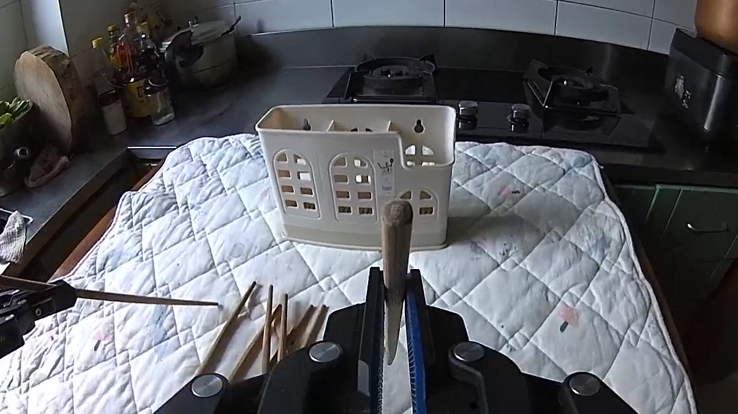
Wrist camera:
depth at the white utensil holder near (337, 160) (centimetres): 36
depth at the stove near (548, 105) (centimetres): 78
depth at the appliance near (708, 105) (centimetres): 60
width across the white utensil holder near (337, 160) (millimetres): 187
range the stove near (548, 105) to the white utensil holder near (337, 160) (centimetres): 61
